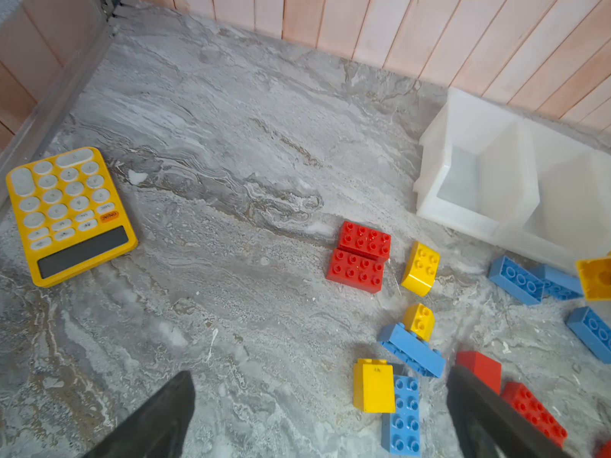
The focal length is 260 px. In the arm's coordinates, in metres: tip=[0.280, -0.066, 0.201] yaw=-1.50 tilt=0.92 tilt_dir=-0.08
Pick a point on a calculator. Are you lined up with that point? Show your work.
Calculator: pixel (69, 214)
Where the gripper would land, going straight down: (281, 373)
Gap right in the picture ≈ -0.227 m
Gap up in the picture ≈ 0.140 m
Picture right, in the arm's axes = (cos(yaw), sin(yaw)) = (cos(-1.50), sin(-1.50)) = (0.071, -0.997)
Picture up, in the arm's axes = (-sin(yaw), cos(yaw)) = (0.997, 0.071)
Move = gap right * picture right + gap up * picture up = -0.227 * (0.071, -0.997) + 0.140 * (0.997, 0.071) = (0.123, 0.236) m
Target = tip + move = (0.280, -0.066) + (0.123, 0.236) = (0.403, 0.170) m
Distance to move = sqrt(0.123^2 + 0.236^2) = 0.266 m
Lined up (within 0.02 m)? 0.266 >= 0.02, so no
